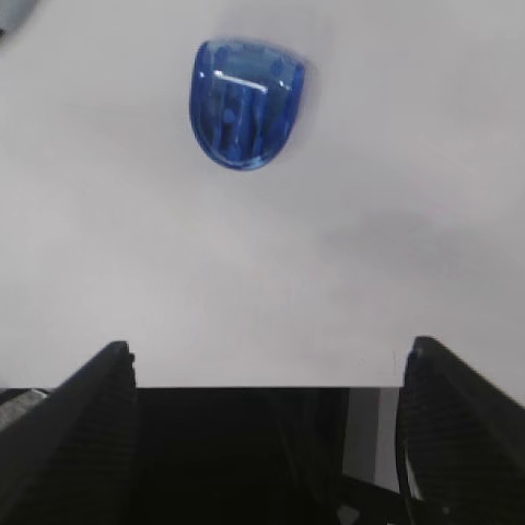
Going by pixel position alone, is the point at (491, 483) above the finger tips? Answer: no
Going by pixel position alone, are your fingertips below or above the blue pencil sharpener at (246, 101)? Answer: below
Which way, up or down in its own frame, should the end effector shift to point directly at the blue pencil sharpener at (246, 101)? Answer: up
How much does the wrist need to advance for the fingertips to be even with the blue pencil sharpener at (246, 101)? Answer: approximately 0.085m
